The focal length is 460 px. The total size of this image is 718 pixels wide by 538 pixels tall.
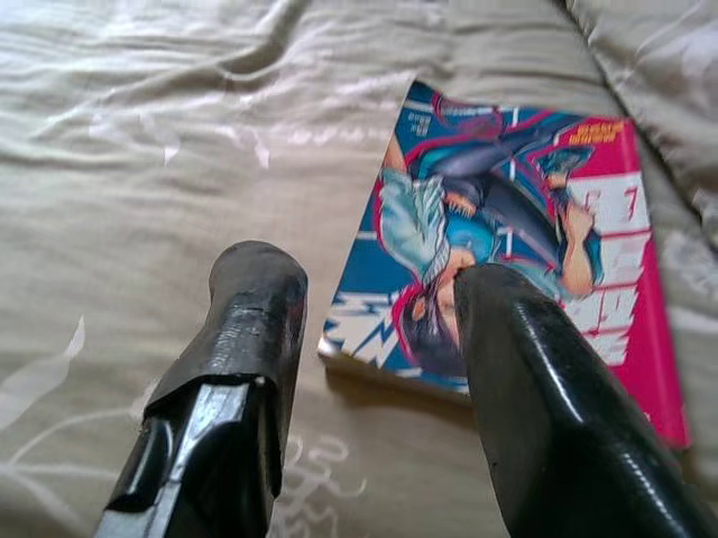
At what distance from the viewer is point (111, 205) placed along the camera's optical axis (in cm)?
24.5

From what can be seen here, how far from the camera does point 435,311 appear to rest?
7.67 inches

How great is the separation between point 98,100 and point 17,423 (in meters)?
0.22

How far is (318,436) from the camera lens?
0.17 m

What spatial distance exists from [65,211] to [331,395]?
18.0 cm

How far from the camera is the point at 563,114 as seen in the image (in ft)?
0.96

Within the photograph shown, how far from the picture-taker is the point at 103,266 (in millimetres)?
220

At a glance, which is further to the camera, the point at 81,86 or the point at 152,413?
the point at 81,86

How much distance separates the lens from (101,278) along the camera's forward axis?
0.21m

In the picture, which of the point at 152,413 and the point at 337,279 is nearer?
the point at 152,413

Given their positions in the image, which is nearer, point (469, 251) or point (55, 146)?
point (469, 251)

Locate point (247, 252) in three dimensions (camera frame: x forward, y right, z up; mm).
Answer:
(97, -24, 3)

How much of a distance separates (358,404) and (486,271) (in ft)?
0.34

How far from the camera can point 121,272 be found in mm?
218

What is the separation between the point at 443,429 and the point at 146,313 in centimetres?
14.0

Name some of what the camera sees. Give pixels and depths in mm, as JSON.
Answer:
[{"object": "comic book", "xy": [526, 246], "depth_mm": 227}]

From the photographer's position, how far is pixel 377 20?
1.272ft

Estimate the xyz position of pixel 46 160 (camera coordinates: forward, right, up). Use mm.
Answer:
(265, -185, 63)
